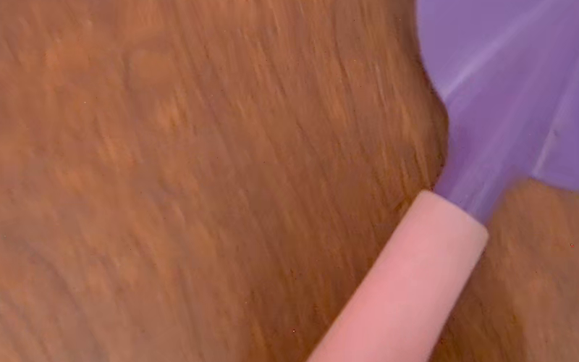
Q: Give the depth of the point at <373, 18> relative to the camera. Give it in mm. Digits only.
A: 107
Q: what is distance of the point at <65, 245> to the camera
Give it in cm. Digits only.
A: 12.3
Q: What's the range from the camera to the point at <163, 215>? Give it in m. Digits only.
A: 0.118
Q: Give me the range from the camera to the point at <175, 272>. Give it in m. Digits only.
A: 0.118
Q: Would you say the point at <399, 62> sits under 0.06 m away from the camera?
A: No.
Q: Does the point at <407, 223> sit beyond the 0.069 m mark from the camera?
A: Yes.
